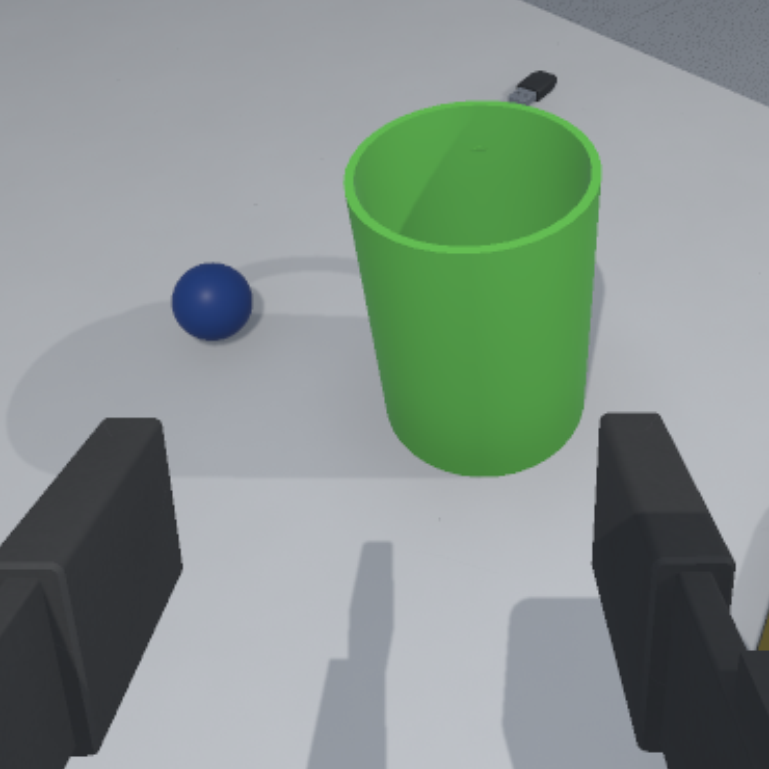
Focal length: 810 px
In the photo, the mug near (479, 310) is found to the right of the gripper.
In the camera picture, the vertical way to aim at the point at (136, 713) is down.
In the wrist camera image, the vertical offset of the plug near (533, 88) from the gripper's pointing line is 1.8 cm up.
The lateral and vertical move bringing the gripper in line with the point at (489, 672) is 2.2 cm to the right and 12.4 cm down.
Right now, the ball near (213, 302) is 23.2 cm from the gripper tips.
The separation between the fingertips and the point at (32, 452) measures 25.3 cm.
